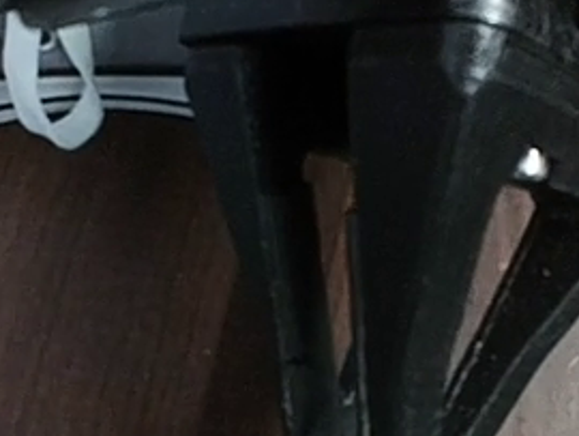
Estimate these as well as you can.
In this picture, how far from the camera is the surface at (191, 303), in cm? Maybe 19.7 cm.
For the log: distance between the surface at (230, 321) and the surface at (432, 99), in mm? My estimate is 125 mm.
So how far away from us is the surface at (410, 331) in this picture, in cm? Estimated at 9.3 cm.
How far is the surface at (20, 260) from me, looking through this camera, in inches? Roughly 8.0 in.
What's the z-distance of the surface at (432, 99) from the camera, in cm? Somewhere near 8.1 cm.
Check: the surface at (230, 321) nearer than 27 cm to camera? yes
